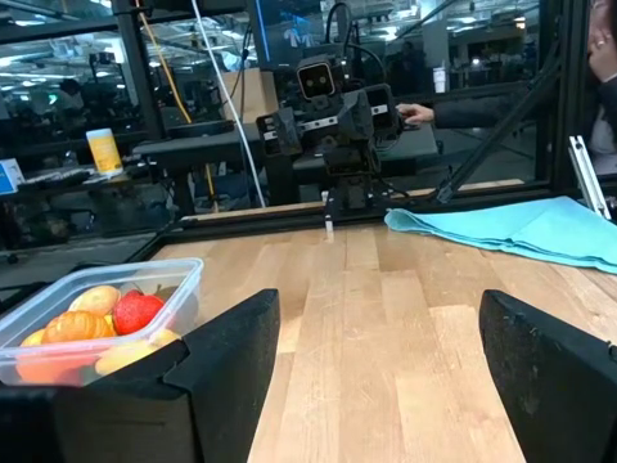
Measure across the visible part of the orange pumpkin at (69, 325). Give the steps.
Physical size ≈ 5.7 cm
Opposite edges: (45, 328), (107, 322)
Size in pixels = sqrt((107 - 45)^2 + (328 - 322)^2) = 62 px
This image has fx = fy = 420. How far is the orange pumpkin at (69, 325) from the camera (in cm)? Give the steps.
Distance = focal length * physical size / size in pixels = 420 * 5.7 / 62 = 38.6 cm
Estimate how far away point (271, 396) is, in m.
0.354
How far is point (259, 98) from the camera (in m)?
1.202
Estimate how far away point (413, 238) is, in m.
0.652
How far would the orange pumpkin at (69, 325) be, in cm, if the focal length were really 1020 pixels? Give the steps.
Distance = focal length * physical size / size in pixels = 1020 * 5.7 / 62 = 93.8 cm
